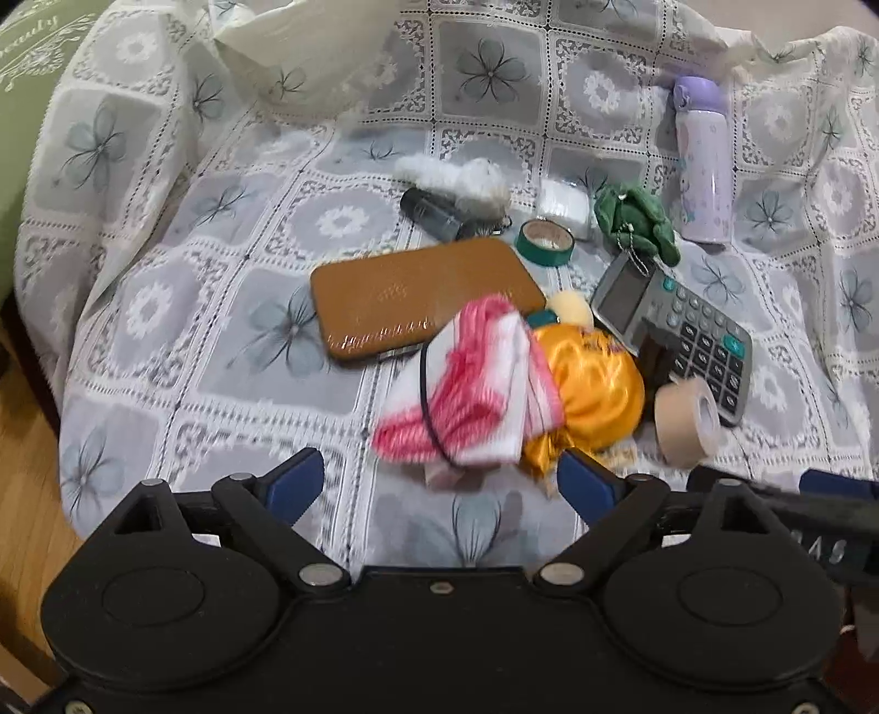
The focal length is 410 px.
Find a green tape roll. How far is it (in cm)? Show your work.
Position in the image: (544, 244)
Edges: (518, 233), (572, 253)
Size in pixels = √((572 - 518)² + (253 - 233)²) = 58 px
Real size ≈ 4.6 cm
Depth = focal length · real size / size in pixels = 410 · 4.6 / 58 = 32.5 cm
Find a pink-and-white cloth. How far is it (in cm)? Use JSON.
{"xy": [493, 395], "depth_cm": 14.7}
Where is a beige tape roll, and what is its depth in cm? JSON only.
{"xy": [685, 410], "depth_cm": 18.4}
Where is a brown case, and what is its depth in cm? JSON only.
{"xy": [379, 303], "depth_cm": 24.5}
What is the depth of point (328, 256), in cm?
29.6
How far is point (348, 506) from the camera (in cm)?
18.3
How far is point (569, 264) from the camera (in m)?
0.321
